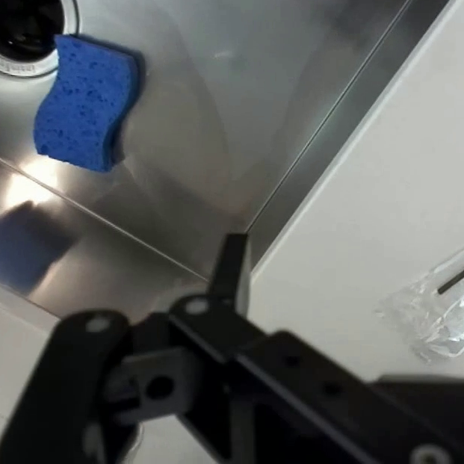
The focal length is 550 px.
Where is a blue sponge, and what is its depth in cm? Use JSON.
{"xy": [86, 101], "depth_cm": 48.7}
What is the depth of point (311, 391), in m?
0.084
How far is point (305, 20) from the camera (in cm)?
45.0
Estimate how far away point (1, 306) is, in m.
0.406
